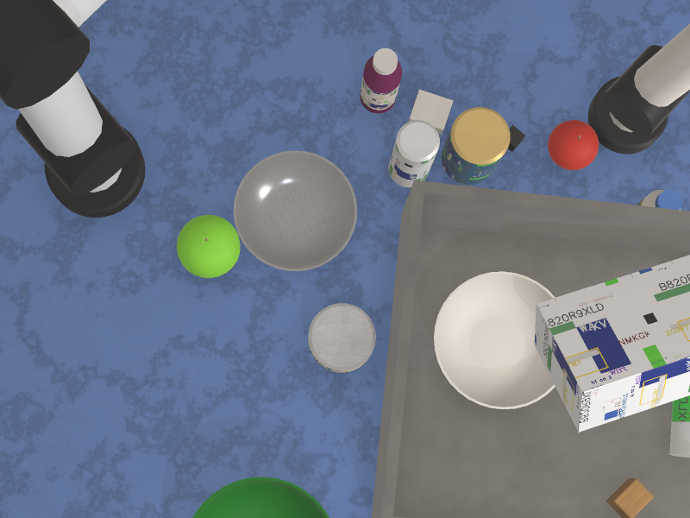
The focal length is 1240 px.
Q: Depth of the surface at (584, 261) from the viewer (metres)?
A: 1.62 meters
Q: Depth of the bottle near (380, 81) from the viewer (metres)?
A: 1.54 meters
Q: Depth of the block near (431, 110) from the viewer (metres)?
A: 1.63 meters
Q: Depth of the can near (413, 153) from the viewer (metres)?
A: 1.50 meters
